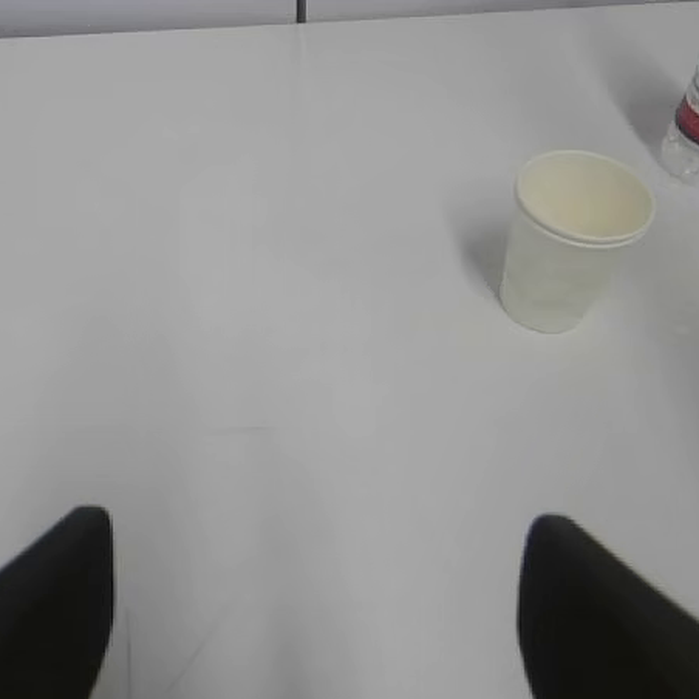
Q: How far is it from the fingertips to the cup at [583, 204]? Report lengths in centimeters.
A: 36.5cm.
